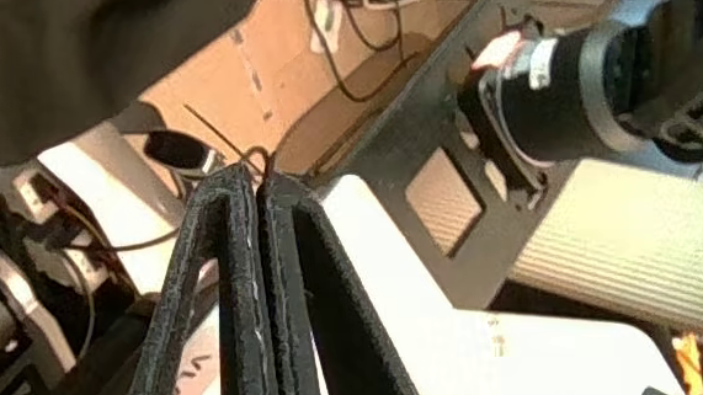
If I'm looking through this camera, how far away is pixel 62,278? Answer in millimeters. 752 mm.
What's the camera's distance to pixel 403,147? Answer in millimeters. 515 mm.
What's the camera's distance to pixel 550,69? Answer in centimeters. 51.7 cm.
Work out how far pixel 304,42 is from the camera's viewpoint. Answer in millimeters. 1252 mm.
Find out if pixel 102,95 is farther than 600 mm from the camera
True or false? False.
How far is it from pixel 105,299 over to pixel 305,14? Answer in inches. 24.7 in.
